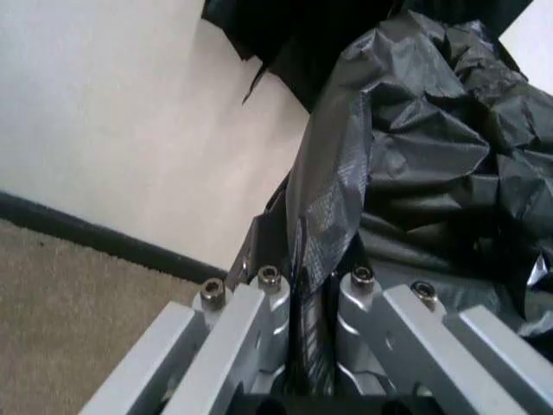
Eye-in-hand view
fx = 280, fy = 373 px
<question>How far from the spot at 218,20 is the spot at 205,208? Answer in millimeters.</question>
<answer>258 millimeters</answer>
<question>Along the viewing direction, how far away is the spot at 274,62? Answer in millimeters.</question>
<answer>341 millimeters</answer>
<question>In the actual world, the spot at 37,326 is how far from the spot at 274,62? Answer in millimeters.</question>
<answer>466 millimeters</answer>
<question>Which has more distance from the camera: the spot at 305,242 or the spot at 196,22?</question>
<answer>the spot at 196,22</answer>
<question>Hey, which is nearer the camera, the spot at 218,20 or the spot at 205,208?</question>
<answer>the spot at 218,20</answer>
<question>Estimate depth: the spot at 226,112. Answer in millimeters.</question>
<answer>394 millimeters</answer>
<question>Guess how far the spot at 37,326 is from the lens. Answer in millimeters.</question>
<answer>428 millimeters</answer>
